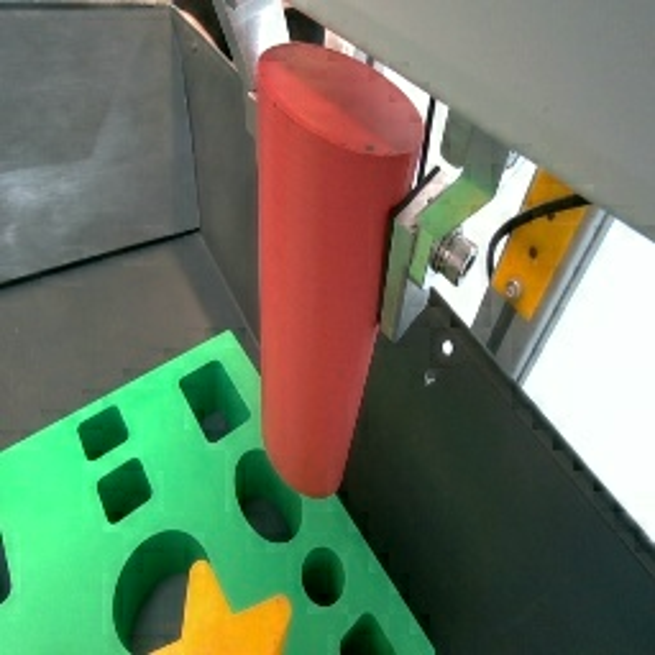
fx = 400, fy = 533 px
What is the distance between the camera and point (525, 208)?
~24 cm.

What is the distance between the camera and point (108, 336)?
~38 cm.

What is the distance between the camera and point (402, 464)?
~28 cm.

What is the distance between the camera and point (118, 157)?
~44 cm.

